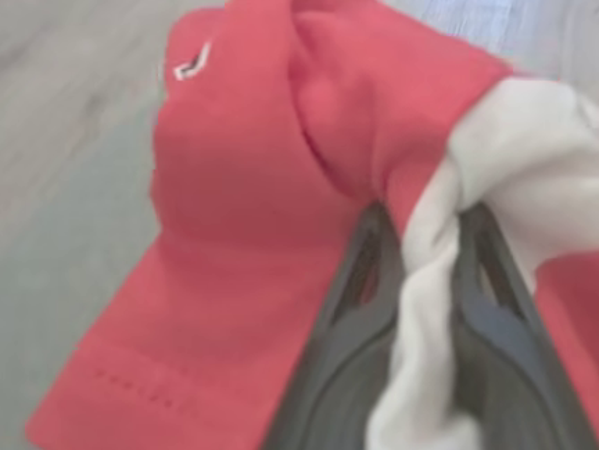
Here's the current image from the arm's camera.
**Question:** Under 3.8 centimetres from the camera, the point at [444, 218]? Answer yes or no.
**Answer:** no

**Question:** what is distance of the point at [517, 109] to the camera
[cm] Leave out the unit.
**Answer:** 8.8

**Question:** Q: distance between the point at [527, 240] and the point at [60, 71]? [cm] Leave out the unit.
**Answer:** 97.8

**Question:** Which object, the point at [527, 240] or the point at [39, 93], has more distance to the camera?
**Answer:** point at [39, 93]

**Question:** How far off is the point at [51, 113] from whoever took this picture? [cm] Leave out the unit.
**Answer:** 92.2

**Question:** What's the range from the camera to the point at [598, 34]? [cm] Leave out the unit.
**Answer:** 99.6

**Question:** Distance, the point at [51, 113] to the point at [444, 218]? [cm] Leave out the unit.
**Answer:** 90.9

**Question:** What depth would a depth sensor at the camera report for the point at [60, 71]? [cm] Leave out the unit.
**Answer:** 98.3

